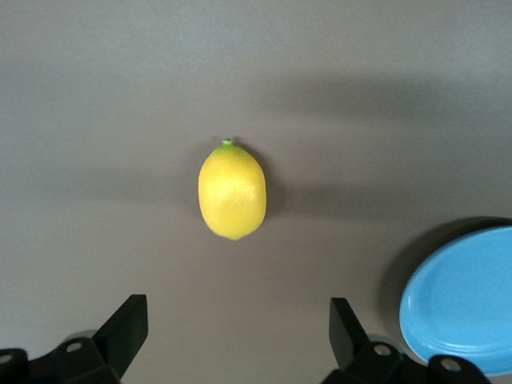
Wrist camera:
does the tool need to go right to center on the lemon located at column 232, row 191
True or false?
False

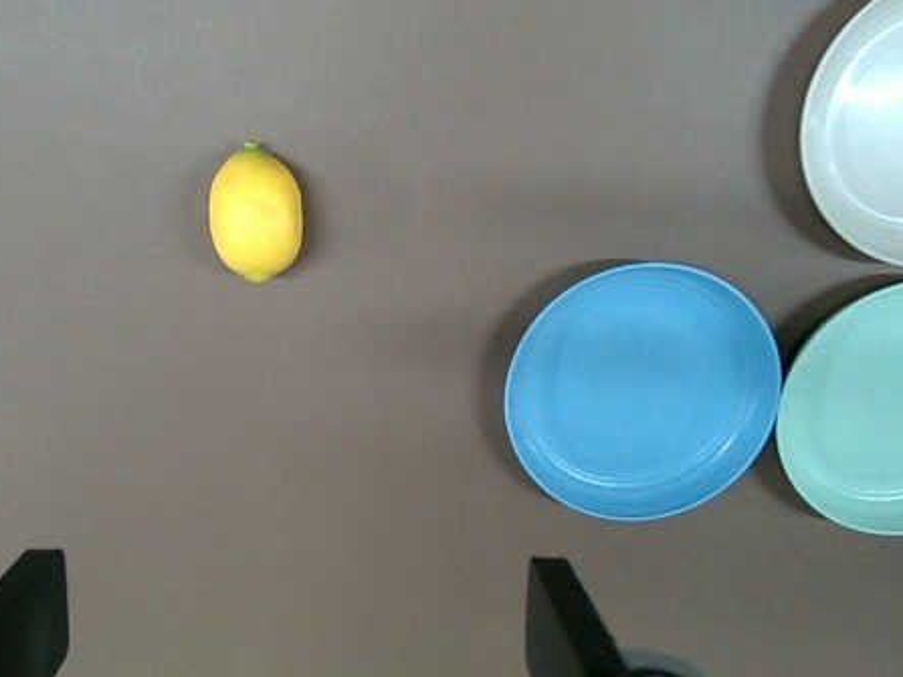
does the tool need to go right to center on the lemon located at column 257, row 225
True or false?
False

